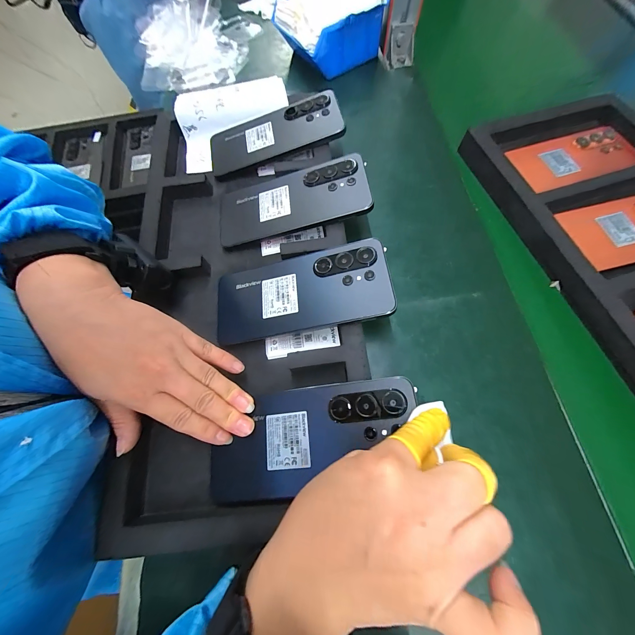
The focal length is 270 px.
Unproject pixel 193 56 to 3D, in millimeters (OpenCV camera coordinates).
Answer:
(-204, -429, 444)

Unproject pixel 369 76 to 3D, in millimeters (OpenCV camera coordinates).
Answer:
(80, -373, 419)

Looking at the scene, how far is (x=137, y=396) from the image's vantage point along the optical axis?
0.192 meters

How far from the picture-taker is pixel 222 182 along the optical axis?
343 mm

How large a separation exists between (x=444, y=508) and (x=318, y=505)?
6.2cm

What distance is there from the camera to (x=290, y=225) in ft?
0.940

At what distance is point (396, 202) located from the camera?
12.66 inches

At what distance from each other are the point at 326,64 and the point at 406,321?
0.406 metres

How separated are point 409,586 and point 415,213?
31.3 centimetres

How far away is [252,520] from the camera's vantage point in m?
0.197

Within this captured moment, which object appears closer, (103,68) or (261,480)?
(261,480)

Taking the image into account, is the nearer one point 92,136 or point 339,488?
point 339,488

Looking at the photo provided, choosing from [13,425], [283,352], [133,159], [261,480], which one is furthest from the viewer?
[133,159]

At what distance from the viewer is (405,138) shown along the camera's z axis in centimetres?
34.7

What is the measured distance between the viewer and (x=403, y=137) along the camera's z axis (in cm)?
35.1

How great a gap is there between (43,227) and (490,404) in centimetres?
38.3

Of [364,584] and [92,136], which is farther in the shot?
[92,136]

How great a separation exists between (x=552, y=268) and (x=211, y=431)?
36.8 centimetres

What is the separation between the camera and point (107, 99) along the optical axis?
2.731 ft

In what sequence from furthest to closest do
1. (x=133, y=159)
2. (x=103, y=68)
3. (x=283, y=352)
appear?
(x=103, y=68), (x=133, y=159), (x=283, y=352)

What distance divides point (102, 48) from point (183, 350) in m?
1.079

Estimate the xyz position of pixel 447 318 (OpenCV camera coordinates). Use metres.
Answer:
(0.128, 0.001, 0.266)

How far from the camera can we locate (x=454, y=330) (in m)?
0.263
